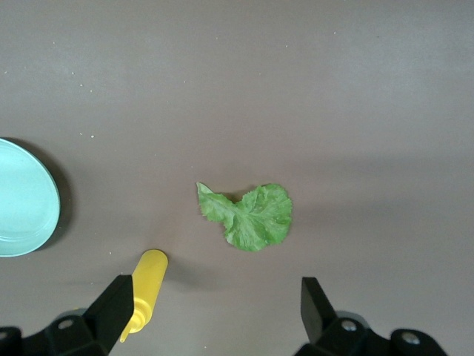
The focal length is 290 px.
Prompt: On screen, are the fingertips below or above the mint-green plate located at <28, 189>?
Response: In the photo, the fingertips are below the mint-green plate located at <28, 189>.

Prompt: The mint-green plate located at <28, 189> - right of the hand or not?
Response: No.

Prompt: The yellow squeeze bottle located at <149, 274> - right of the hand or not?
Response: No.

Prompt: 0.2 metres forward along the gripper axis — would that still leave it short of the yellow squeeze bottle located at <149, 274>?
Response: Yes.

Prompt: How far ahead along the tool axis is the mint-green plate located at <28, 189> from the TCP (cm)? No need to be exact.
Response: Around 30 centimetres forward.

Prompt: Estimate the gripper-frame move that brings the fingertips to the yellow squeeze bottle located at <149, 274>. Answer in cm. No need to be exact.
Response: The gripper should go 12 centimetres left, 11 centimetres down and 26 centimetres forward.

